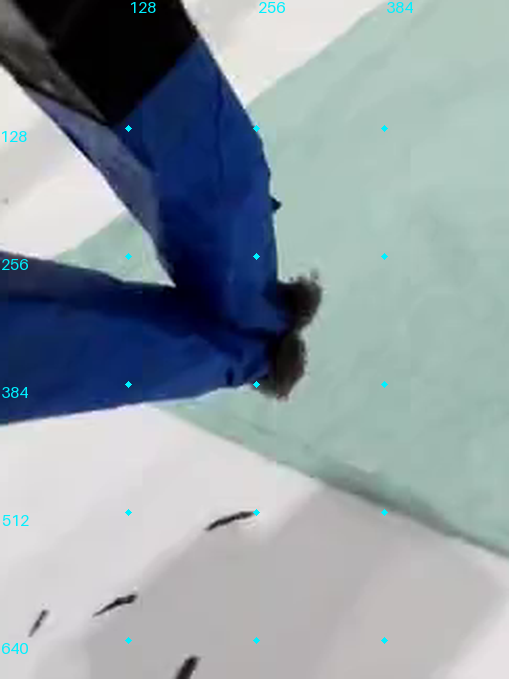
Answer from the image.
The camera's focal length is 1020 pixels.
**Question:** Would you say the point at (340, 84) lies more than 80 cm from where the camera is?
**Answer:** Nope.

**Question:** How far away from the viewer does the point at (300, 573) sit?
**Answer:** 20.9 cm.

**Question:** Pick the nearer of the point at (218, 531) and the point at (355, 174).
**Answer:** The point at (218, 531).

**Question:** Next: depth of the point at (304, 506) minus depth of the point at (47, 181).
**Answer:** -12.7 cm.

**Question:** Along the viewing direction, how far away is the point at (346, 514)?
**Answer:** 21.7 cm.

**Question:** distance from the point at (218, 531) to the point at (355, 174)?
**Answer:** 13.4 cm.

